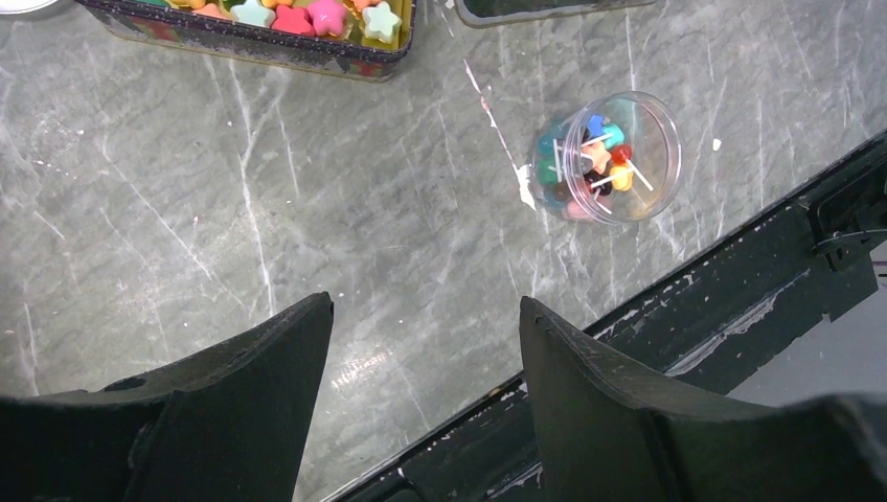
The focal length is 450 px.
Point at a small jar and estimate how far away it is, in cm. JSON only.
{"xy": [605, 175], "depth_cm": 32.5}
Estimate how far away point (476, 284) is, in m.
0.323
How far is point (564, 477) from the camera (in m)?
0.095
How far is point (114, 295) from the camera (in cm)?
26.3
